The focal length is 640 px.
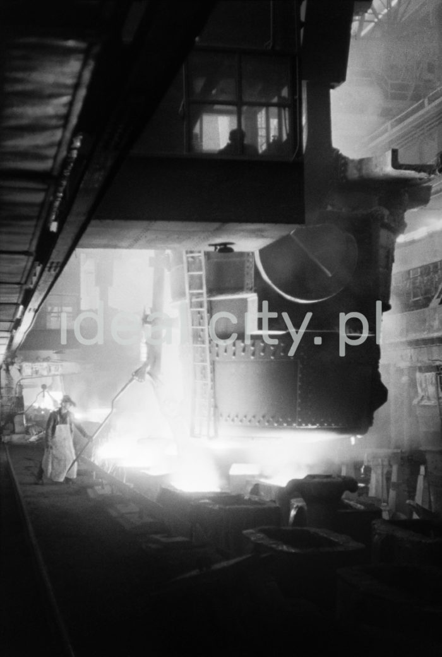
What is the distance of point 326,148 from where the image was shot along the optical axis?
8516 mm

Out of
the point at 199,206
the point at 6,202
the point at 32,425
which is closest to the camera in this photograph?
the point at 6,202

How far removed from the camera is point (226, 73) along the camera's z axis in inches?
288

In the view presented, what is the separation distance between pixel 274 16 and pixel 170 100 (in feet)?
5.66

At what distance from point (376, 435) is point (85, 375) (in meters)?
20.1

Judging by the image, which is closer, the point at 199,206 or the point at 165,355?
the point at 199,206

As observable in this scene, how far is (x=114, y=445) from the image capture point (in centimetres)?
1599

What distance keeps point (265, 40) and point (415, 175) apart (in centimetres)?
266

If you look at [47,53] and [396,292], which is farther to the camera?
[396,292]

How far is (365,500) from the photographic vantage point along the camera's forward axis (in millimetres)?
8859

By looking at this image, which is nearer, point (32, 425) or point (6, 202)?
point (6, 202)

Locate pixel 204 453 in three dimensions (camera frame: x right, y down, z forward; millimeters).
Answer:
(-265, 2056, 10523)

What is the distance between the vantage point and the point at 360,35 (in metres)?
20.5

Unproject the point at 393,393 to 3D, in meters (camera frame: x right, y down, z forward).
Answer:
(4.67, 1.77, 17.38)

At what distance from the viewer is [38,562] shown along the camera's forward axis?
23.9 feet

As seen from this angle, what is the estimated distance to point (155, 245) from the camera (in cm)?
718

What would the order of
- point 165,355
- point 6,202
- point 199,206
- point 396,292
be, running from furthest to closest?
point 396,292 → point 165,355 → point 199,206 → point 6,202

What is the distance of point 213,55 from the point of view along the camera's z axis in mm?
7141

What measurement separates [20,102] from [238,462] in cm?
880

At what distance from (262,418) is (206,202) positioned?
3.42 m

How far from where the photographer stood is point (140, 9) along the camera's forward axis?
208cm

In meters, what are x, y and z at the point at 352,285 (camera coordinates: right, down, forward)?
(1.76, -0.58, 8.58)

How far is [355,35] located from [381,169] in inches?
560
